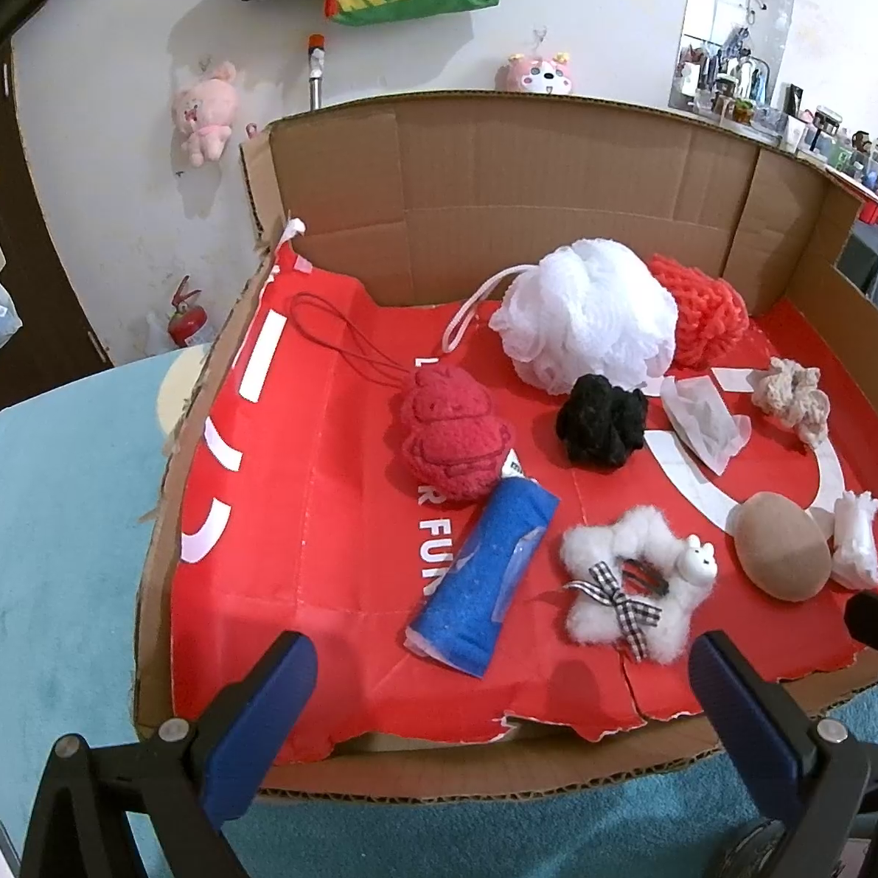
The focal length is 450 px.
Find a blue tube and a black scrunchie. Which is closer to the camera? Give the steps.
Blue tube: pixel (457, 627), depth ≈ 14.6 cm
Black scrunchie: pixel (601, 422), depth ≈ 18.0 cm
Comparison: 14.6 < 18.0
Closer to the camera: blue tube
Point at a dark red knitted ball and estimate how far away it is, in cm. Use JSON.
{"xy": [711, 312], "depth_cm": 21.4}
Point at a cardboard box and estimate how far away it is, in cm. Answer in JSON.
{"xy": [420, 195], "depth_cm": 20.5}
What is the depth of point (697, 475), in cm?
20.5
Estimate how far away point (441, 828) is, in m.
0.125
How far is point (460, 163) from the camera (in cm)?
19.1
